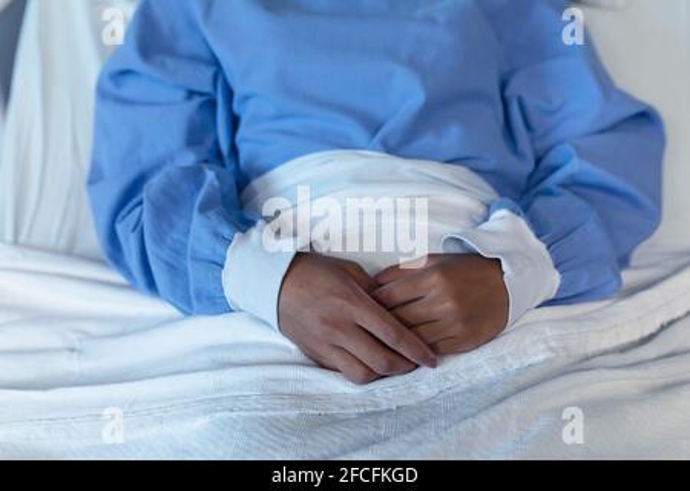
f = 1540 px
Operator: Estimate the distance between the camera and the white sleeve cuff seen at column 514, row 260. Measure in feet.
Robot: The scene depth at the white sleeve cuff seen at column 514, row 260 is 4.3 feet.
